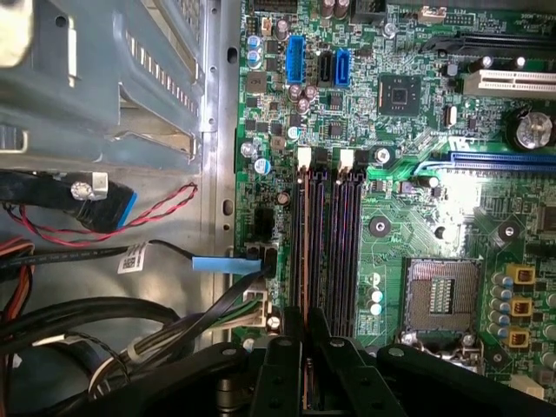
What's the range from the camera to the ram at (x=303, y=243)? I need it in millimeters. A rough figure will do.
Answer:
Close to 181 mm.
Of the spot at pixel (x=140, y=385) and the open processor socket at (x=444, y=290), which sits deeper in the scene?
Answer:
The open processor socket at (x=444, y=290) is further.
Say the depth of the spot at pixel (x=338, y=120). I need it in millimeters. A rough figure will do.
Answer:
Its depth is about 185 mm.
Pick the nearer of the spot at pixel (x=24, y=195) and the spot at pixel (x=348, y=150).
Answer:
The spot at pixel (x=24, y=195), it seems.
